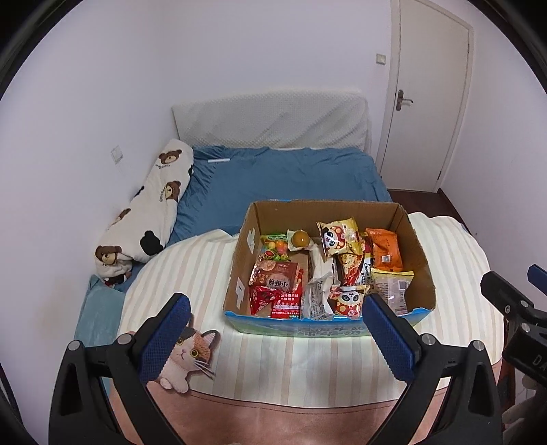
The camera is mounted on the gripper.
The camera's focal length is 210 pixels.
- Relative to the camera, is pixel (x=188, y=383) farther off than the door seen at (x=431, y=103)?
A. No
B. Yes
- A.
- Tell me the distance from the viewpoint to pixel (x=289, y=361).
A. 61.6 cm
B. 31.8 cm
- B.
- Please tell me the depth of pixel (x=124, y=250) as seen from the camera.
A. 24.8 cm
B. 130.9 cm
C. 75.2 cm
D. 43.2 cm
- C.
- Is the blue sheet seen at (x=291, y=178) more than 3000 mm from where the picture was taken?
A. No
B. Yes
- A.
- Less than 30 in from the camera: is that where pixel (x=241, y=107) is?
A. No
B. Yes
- A.
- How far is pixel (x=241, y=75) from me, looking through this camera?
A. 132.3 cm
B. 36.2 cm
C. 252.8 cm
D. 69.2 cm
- A.
